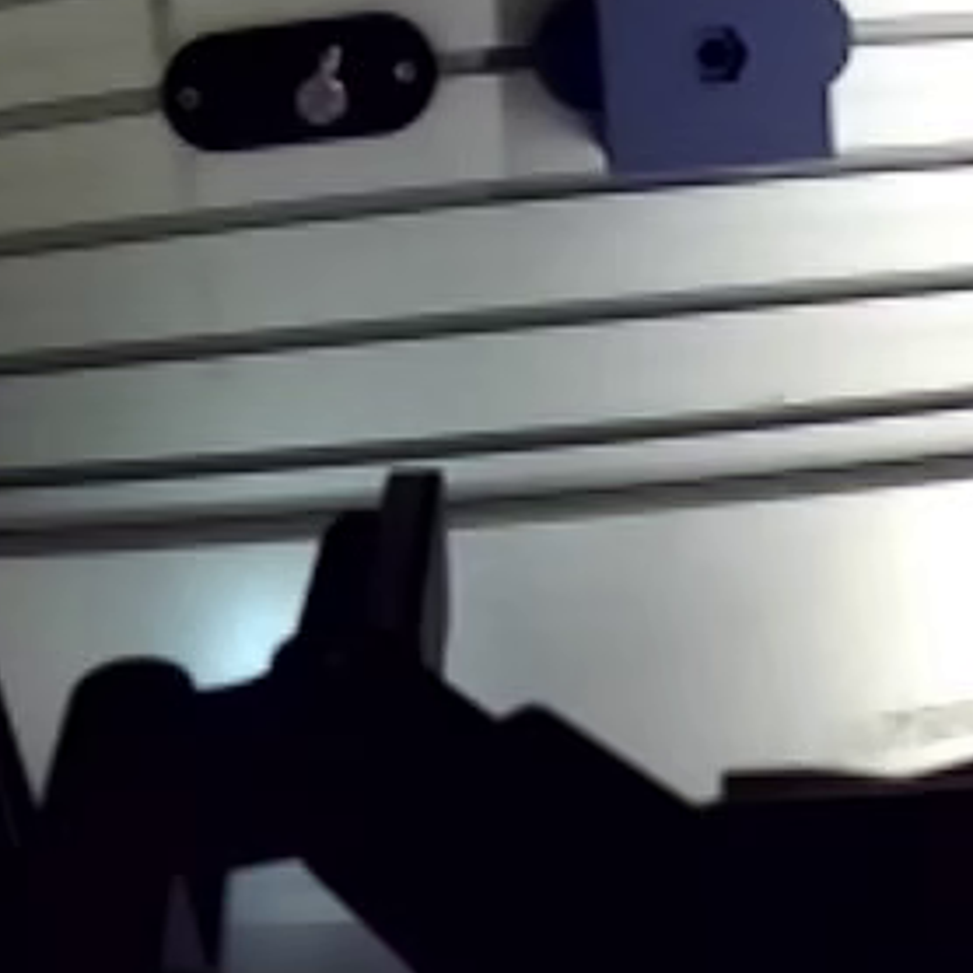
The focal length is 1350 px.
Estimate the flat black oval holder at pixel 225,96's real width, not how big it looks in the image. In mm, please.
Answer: 45 mm.
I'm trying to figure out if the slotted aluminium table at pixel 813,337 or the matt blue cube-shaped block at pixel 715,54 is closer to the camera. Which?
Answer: The matt blue cube-shaped block.
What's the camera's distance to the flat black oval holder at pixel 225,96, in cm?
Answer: 48.5 cm.
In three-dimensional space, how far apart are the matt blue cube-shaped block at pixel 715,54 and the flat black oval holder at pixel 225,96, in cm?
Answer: 18.2 cm.
